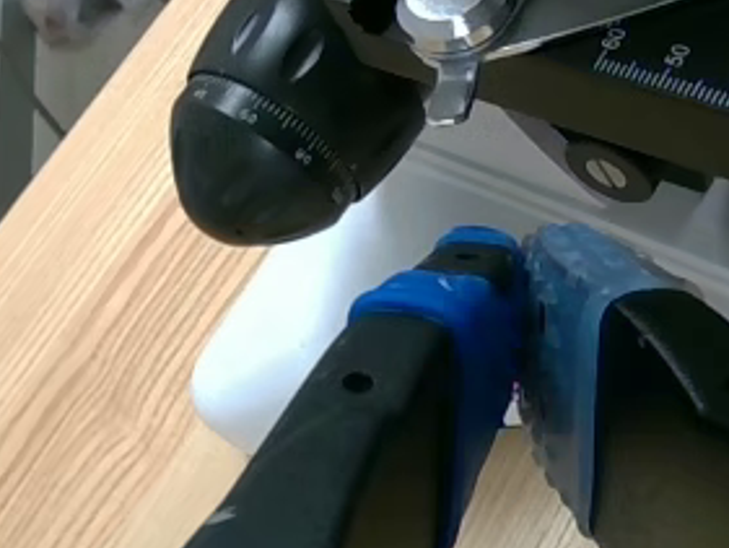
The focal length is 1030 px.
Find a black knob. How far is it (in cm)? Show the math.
Pixel: (286, 128)
Endpoints: (206, 41), (348, 202)
Apparent size = √((348 - 206)² + (202 - 41)²) = 215 px
Physical size ≈ 4.7 cm
Distance from the camera = focal length × physical size / apparent size = 1030 × 4.7 / 215 = 22.5 cm
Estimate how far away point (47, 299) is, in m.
0.41
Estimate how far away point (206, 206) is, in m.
0.23
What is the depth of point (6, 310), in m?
0.41
